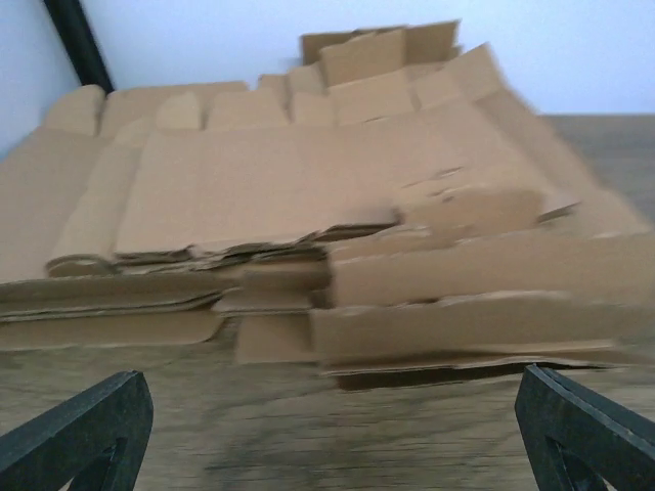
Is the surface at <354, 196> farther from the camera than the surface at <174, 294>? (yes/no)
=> yes
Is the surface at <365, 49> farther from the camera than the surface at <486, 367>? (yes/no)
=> yes
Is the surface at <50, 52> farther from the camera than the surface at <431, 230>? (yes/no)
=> yes
